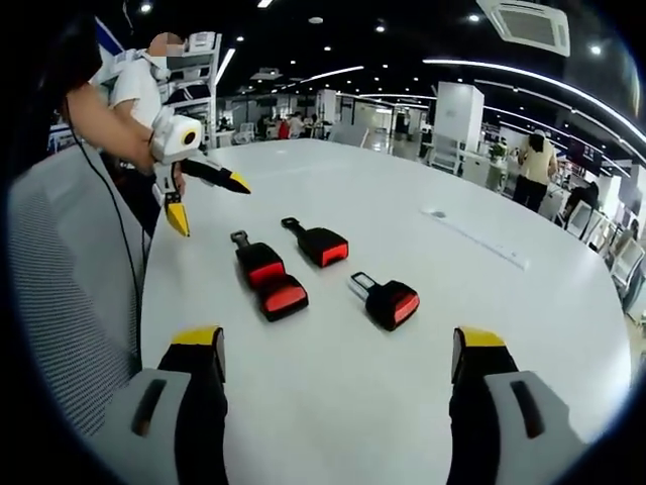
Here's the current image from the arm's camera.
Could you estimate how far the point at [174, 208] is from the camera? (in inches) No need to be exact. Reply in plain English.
It's about 9 inches away.

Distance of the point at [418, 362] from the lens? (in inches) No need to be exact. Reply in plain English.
Depth: 7 inches.

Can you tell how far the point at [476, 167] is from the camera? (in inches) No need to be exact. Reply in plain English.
Close to 141 inches.

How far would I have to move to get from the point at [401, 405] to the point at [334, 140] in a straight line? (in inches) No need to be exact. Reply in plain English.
Looks like 69 inches.

